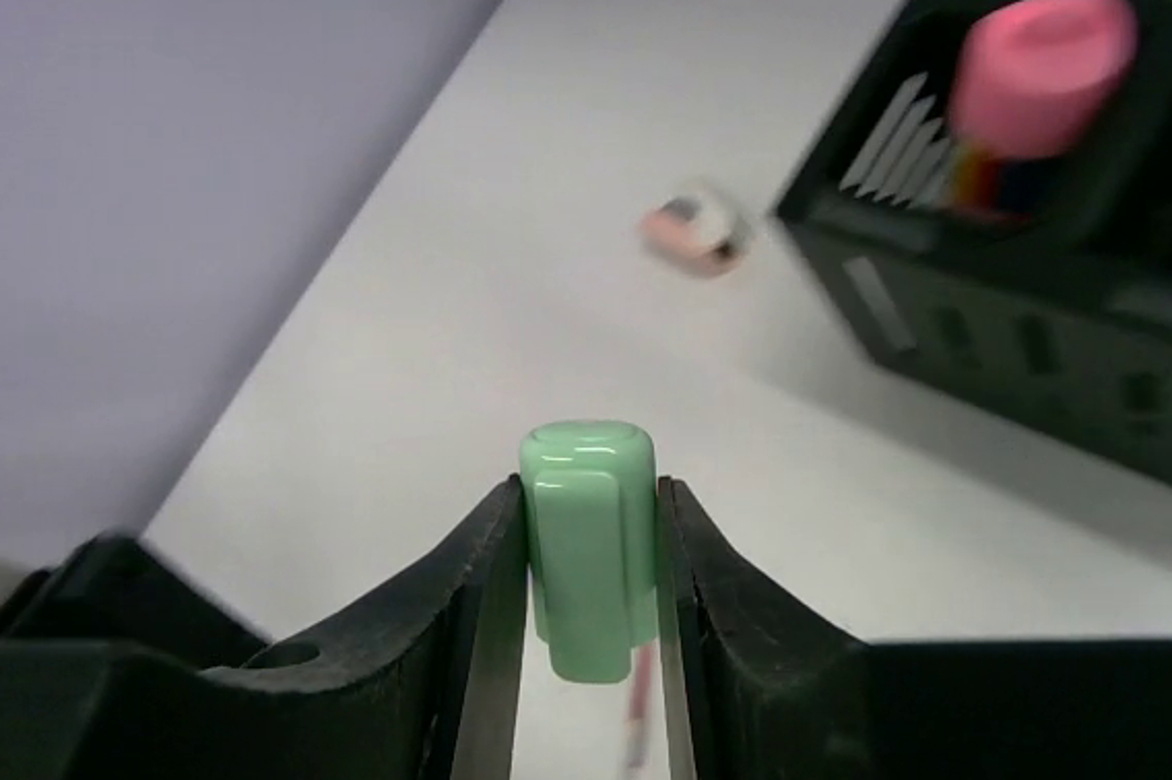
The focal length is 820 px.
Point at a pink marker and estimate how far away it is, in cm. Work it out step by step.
Pixel: (1047, 58)
Opposite edges: (968, 36), (1089, 123)
Apparent span = √((1089 - 968)² + (123 - 36)²) = 149 px
Physical span ≈ 4.4 cm
Depth = focal length × physical span / apparent span = 820 × 4.4 / 149 = 24.2 cm
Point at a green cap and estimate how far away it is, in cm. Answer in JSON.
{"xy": [589, 471], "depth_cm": 13.5}
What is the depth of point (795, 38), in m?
0.50
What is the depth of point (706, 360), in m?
0.44
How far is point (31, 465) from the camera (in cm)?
61.3
